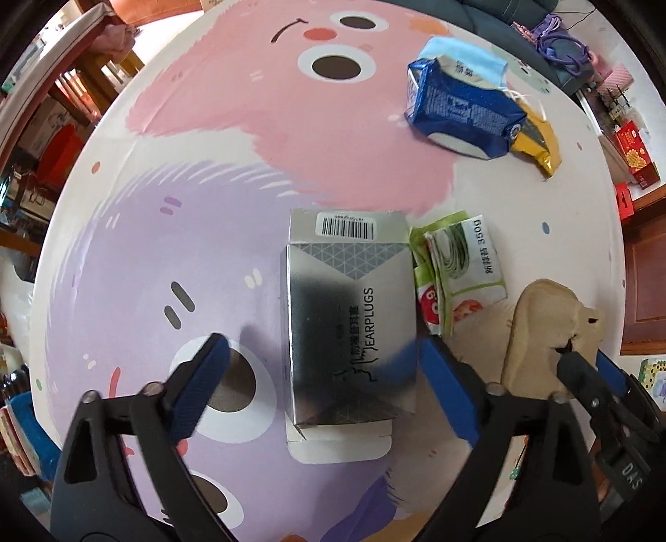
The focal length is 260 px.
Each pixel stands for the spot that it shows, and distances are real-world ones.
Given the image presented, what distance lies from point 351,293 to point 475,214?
0.106 meters

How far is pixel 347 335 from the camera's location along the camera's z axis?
106mm

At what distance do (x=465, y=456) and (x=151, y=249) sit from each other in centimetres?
24.5

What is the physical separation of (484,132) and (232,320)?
0.663 feet

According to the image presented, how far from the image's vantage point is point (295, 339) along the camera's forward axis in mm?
104

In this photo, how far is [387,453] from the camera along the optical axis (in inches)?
4.64

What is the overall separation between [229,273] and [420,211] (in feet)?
0.379

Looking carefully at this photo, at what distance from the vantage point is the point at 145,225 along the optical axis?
0.440ft

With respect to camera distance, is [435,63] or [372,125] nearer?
[435,63]

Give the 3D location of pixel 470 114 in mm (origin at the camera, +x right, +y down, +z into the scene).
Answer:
(94, -97, 129)

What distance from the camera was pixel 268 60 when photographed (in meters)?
0.167

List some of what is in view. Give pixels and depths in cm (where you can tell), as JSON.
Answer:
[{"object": "cartoon-print mat", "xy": [217, 158], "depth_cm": 14.5}, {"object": "green food packet", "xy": [457, 266]}]

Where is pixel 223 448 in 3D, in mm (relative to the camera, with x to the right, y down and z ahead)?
(-61, 108, 113)

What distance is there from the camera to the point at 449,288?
0.116m

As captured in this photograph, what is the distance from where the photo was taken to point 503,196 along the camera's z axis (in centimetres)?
15.3

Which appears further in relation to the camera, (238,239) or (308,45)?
(308,45)

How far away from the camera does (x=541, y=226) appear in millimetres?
152

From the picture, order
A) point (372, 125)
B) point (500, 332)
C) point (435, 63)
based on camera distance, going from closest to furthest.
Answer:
1. point (435, 63)
2. point (500, 332)
3. point (372, 125)
